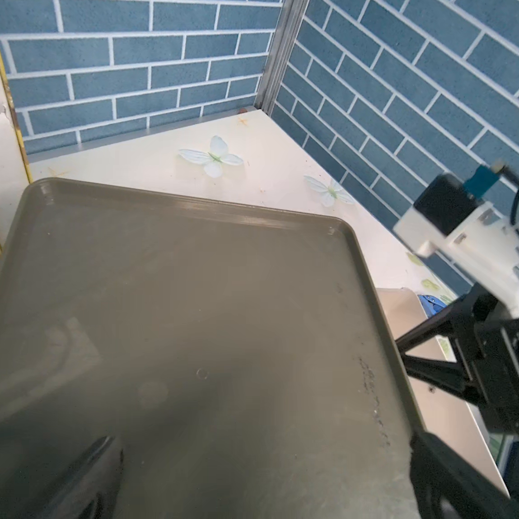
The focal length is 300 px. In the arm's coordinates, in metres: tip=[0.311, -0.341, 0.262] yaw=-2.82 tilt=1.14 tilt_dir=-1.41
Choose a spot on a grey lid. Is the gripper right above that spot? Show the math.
Grey lid: at (182, 324)
Spot straight below the gripper: (232, 457)
Offset right in the picture ≈ -0.029 m
Offset up in the picture ≈ 0.053 m
Picture right, in the arm's axes = (cos(yaw), sin(yaw)) = (cos(-2.82), sin(-2.82)) = (-0.949, -0.316)
Picture up, in the arm's axes = (-sin(yaw), cos(yaw)) = (0.316, -0.949)
Move = offset right * picture right + offset up * picture up = -0.029 * (-0.949, -0.316) + 0.053 * (0.316, -0.949) = (0.044, -0.041) m
Target = tip + move = (0.311, -0.341) + (0.044, -0.041) = (0.355, -0.382) m
Length of the move = sqrt(0.044^2 + (-0.041)^2) = 0.060 m
Lined up (within 0.02 m)? 0.060 >= 0.02, so no
